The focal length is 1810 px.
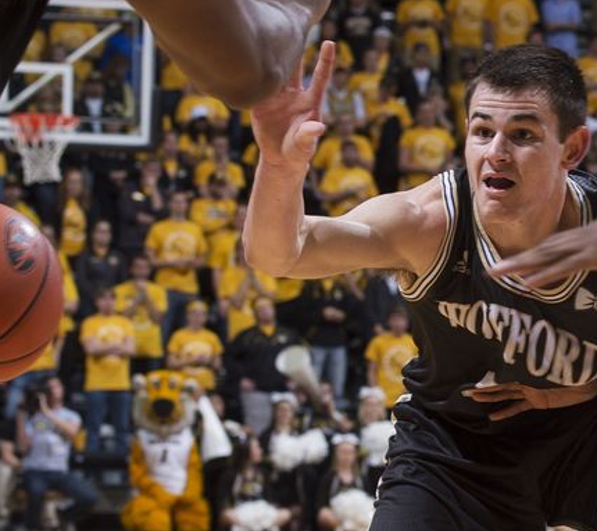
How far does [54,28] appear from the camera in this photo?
14223 millimetres

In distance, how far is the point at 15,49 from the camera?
102 inches

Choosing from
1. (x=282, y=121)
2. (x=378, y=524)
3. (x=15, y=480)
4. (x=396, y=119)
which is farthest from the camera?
(x=396, y=119)

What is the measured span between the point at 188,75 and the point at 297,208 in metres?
1.19

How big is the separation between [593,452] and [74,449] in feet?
33.2

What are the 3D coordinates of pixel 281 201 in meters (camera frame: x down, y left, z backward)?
(-0.14, 0.04, -3.95)

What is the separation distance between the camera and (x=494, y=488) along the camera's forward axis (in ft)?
14.3

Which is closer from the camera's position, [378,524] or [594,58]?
[378,524]

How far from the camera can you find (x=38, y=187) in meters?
15.3

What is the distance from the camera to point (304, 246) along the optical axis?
4.18m

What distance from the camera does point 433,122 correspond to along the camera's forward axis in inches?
675

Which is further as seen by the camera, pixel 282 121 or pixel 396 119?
pixel 396 119

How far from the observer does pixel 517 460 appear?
4.39 meters

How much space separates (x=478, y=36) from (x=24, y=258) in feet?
49.2

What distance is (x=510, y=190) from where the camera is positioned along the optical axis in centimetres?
428

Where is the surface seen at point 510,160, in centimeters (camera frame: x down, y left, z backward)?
(-25, -50, -426)

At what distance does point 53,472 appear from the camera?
13648 millimetres

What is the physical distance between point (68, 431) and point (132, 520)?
3.29ft

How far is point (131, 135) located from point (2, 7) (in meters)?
11.8

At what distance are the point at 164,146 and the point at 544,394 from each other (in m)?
12.1

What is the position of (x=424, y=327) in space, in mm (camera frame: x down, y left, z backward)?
(155, -312, -4492)

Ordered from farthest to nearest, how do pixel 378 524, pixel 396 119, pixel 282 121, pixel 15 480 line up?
pixel 396 119, pixel 15 480, pixel 378 524, pixel 282 121

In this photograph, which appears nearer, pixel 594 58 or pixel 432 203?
pixel 432 203
